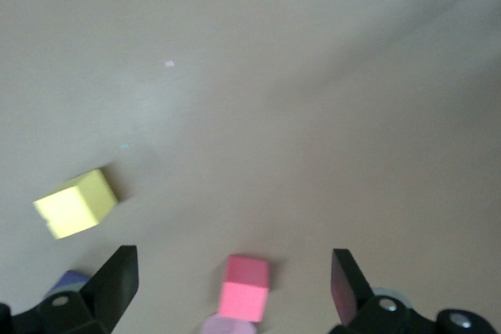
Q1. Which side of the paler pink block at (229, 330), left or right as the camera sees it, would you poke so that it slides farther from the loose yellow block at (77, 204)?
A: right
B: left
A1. B

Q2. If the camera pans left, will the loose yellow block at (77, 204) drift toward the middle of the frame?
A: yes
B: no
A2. A

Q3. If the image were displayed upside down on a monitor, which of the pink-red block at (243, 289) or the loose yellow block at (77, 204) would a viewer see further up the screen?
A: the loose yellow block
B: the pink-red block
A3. B

